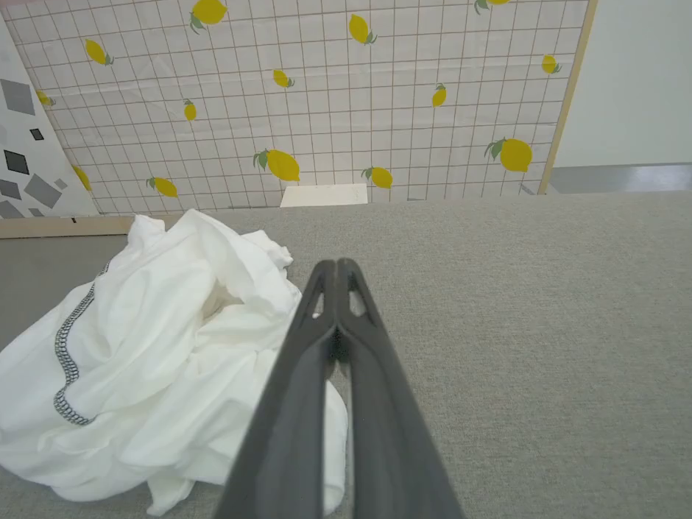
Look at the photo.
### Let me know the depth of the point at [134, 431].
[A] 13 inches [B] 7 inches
[B] 7 inches

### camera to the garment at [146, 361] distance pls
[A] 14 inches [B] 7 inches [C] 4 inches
[B] 7 inches

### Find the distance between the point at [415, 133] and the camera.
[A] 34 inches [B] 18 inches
[A] 34 inches

